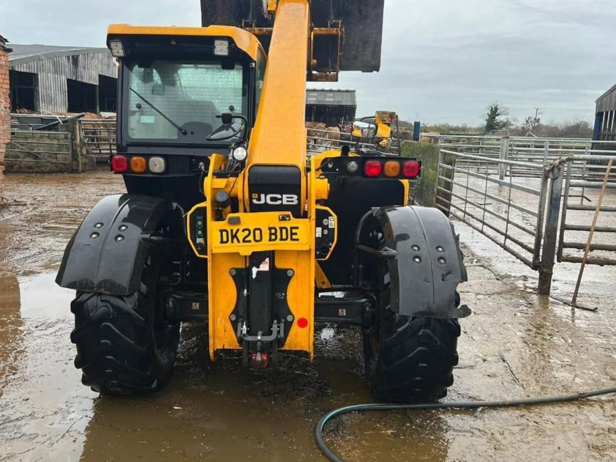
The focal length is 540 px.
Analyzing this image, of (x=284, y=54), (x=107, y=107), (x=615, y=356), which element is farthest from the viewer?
(x=107, y=107)

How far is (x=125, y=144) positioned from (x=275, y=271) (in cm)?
179

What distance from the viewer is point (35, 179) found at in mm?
15051

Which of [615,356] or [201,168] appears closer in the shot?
[201,168]

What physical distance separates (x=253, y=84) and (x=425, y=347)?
230cm

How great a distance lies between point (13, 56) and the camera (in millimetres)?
22178

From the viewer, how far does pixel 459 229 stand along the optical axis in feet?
32.2

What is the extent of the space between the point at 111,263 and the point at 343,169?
1.60 m

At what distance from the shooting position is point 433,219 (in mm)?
3353

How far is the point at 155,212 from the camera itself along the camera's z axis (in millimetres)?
3469

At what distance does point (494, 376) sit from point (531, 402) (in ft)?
1.31

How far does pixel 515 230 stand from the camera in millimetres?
9680

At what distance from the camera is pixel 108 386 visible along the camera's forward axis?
126 inches

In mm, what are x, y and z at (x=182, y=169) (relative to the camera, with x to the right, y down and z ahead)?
(-925, -451, 3959)

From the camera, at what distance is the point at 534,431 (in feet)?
10.7

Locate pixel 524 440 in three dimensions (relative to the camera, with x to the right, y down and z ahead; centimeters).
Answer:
(123, 119, 317)

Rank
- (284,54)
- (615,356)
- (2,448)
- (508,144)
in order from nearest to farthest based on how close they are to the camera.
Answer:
(2,448), (284,54), (615,356), (508,144)

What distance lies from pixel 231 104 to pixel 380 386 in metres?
2.28

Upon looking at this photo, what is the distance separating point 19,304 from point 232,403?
2.96m

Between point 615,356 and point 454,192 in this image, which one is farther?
point 454,192

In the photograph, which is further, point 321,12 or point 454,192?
point 454,192

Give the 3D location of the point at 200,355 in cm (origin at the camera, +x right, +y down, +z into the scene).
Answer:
(-82, 94, 411)

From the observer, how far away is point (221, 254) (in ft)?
10.00
